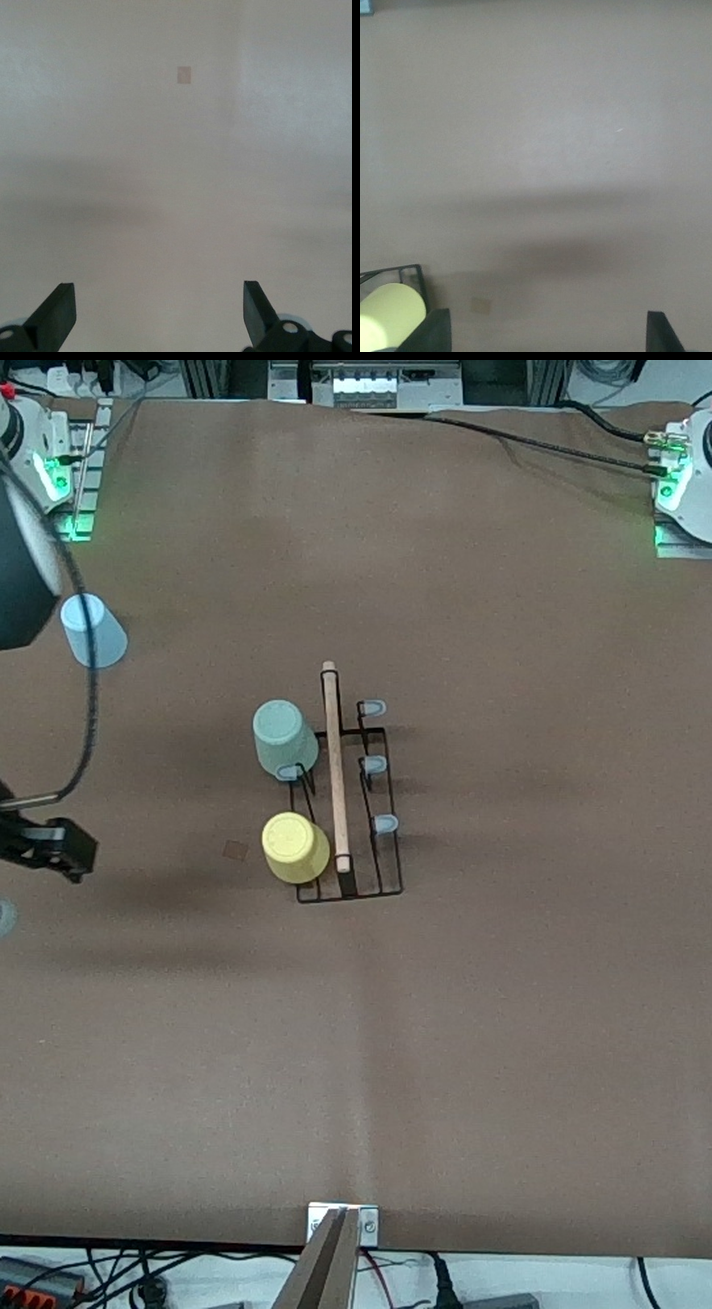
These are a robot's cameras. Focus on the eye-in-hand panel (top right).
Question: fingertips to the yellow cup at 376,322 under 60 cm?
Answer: yep

